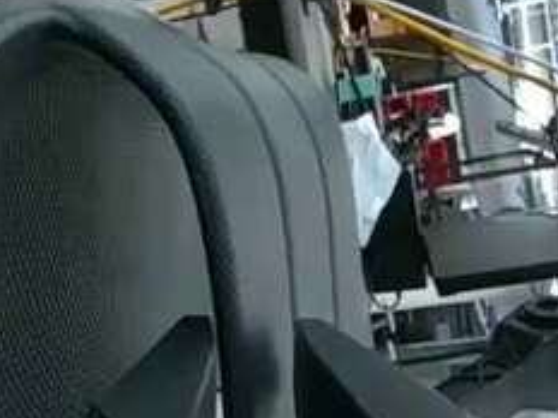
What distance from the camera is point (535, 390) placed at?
24.44 inches

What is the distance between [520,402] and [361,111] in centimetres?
57.4

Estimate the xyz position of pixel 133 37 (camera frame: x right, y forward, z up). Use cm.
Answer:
(-2.2, 11.4, 2.5)

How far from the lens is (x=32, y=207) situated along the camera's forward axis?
10.9 cm

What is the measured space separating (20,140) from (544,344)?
1.881 ft

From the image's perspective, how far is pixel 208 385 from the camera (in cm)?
8.6

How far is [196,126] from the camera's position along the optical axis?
0.111 m

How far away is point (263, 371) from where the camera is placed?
0.116m

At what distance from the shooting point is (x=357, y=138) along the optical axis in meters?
1.062

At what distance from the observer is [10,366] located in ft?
0.342

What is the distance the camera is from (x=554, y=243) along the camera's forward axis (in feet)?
2.784

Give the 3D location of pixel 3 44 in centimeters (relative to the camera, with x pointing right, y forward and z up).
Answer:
(-3.7, 10.0, 2.2)

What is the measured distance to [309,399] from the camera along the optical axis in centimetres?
9.4

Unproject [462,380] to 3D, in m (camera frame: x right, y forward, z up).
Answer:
(0.138, 0.614, -0.131)

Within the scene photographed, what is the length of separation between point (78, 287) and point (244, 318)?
2.7 cm
